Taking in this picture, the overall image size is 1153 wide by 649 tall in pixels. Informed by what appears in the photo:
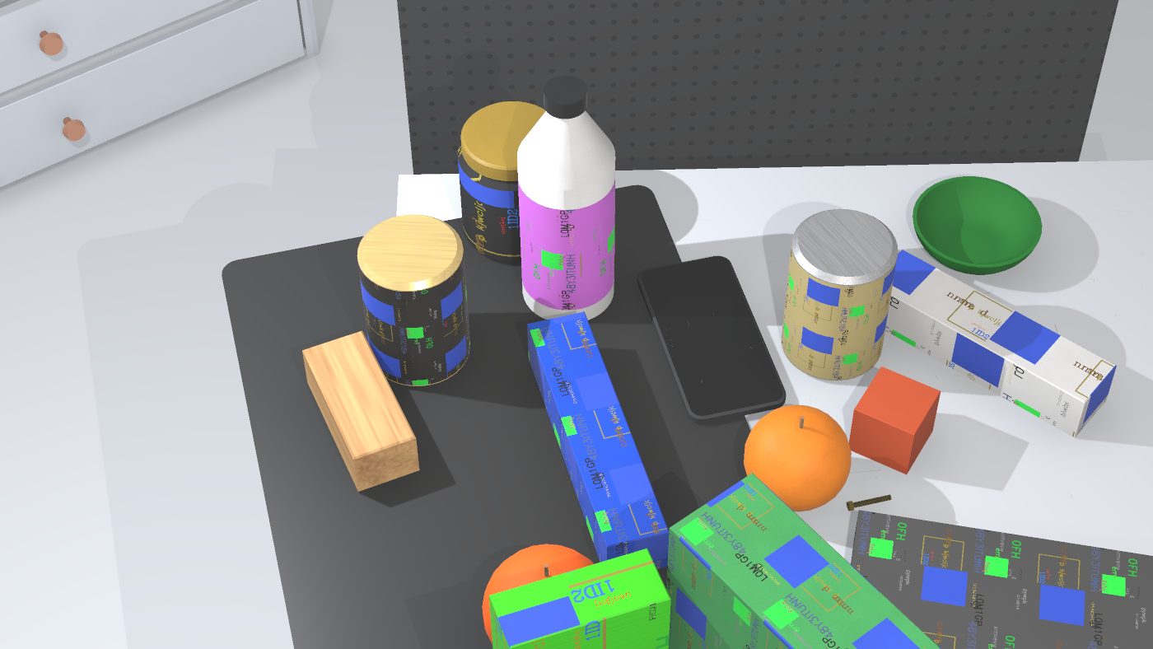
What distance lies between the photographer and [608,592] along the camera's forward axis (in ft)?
3.61

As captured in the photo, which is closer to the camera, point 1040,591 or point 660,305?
point 1040,591

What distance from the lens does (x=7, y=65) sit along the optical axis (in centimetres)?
234.9

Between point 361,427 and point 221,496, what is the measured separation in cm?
83.6

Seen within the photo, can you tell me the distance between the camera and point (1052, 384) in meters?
1.39

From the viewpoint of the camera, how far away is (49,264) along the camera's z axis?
2397 millimetres

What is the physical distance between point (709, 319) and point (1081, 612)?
35.5 centimetres

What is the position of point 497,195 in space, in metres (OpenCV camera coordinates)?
(-0.058, -0.095, 1.469)

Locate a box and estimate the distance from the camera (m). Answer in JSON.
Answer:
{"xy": [595, 440], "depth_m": 1.360}

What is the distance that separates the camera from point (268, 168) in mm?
2506

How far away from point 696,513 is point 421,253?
36.7 cm

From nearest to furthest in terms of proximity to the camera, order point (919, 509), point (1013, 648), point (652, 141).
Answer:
1. point (1013, 648)
2. point (919, 509)
3. point (652, 141)

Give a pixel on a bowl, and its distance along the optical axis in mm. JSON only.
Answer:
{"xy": [976, 225], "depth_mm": 1547}

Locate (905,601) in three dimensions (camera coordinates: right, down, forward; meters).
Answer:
(0.213, 0.179, 1.285)

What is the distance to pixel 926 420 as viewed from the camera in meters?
1.38

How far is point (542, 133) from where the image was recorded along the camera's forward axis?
1376 millimetres

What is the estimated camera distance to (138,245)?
2417mm

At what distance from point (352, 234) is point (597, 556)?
115.2cm

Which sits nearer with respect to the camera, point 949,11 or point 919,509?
point 919,509
